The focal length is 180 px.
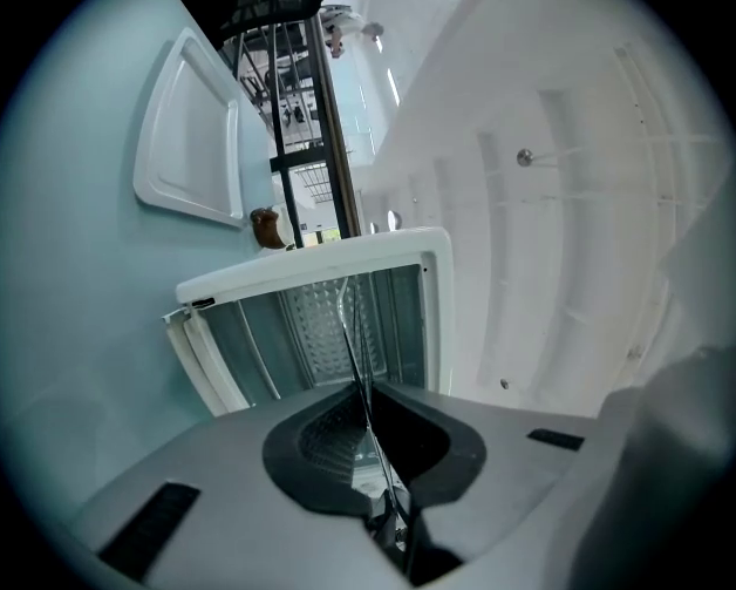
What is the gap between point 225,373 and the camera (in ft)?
0.488

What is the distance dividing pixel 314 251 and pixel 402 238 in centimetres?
6.8

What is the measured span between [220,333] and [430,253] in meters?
0.224

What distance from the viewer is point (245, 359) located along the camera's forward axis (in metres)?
0.189

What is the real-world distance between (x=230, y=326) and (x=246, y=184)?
328mm

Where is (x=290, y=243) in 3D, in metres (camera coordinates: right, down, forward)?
(-0.183, -0.122, 0.389)

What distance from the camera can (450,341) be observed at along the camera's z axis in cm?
15.9

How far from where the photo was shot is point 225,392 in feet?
0.471

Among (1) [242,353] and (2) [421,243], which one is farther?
(1) [242,353]

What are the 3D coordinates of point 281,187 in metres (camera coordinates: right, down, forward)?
(-0.328, -0.413, 0.577)

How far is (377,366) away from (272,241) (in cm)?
39.4

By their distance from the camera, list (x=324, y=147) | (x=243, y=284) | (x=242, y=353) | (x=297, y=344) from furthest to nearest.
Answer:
(x=324, y=147), (x=297, y=344), (x=242, y=353), (x=243, y=284)

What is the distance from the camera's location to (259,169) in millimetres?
375

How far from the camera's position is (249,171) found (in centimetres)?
31.9

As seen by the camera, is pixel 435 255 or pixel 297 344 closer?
pixel 435 255

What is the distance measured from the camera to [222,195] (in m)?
0.220

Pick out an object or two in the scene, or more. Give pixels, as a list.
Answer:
- rack (352,336)

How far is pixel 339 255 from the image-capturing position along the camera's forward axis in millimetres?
132
